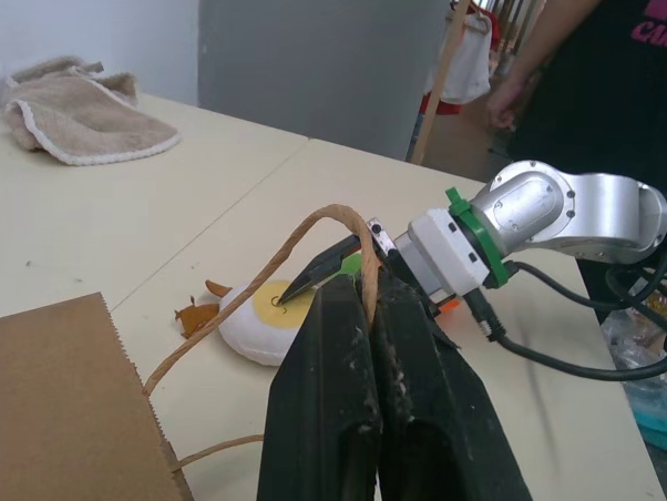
The distance between the lens and the surface at column 243, row 335 is 11.6 in.
Between the surface at column 366, row 368 and the surface at column 413, row 267, the distance is 8.5 in.
The surface at column 366, row 368 sits 2.4 in from the camera.
The surface at column 325, row 194 sits 21.4 in from the camera.
